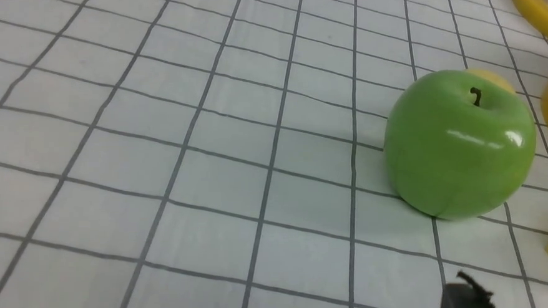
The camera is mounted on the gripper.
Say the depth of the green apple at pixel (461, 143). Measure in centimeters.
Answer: roughly 28.0 centimeters
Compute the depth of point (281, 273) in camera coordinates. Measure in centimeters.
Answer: roughly 26.7 centimeters
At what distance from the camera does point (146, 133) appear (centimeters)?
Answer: roughly 32.1 centimeters
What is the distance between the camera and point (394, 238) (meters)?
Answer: roughly 0.301 meters
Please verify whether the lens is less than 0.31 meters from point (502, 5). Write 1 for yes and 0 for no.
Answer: 0
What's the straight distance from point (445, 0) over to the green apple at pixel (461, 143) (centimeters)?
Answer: roughly 33.4 centimeters
